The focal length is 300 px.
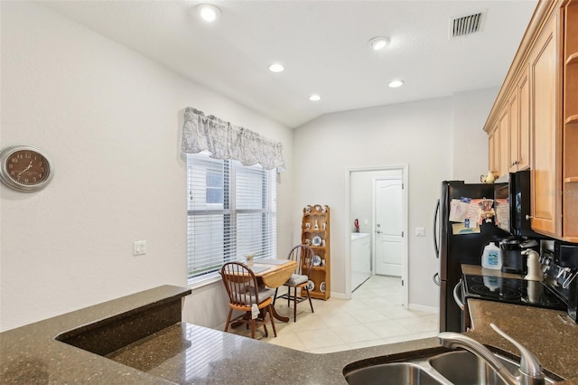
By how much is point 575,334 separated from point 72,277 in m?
2.81

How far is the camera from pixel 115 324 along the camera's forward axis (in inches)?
47.0

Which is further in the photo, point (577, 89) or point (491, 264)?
point (491, 264)

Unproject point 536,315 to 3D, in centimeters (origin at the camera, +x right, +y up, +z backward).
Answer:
(132, -66, -158)

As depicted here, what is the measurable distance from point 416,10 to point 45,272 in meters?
3.01

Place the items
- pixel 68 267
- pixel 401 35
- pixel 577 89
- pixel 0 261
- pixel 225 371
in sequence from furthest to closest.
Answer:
1. pixel 401 35
2. pixel 68 267
3. pixel 0 261
4. pixel 577 89
5. pixel 225 371

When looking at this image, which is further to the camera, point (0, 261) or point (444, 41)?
point (444, 41)

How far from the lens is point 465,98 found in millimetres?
3689

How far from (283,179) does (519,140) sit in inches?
124

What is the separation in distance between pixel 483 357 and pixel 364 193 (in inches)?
215

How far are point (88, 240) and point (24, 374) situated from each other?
1453 millimetres

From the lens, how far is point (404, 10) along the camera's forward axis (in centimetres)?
210

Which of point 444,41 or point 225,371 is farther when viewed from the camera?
point 444,41

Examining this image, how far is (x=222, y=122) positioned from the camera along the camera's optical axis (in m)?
3.35

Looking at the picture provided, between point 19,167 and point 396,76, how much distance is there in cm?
334

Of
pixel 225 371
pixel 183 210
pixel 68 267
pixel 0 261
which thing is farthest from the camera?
pixel 183 210

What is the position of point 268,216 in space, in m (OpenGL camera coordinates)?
(-0.30, -0.36, -4.41)

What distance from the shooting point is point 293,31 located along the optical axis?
7.66 feet

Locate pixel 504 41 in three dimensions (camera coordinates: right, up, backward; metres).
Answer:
(1.80, 1.26, -2.48)

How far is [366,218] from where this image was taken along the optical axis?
20.2 ft

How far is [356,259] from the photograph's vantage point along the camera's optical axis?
5.00 m

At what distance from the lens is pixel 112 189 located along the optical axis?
2248 mm

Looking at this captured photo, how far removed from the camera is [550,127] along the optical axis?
1.38 m
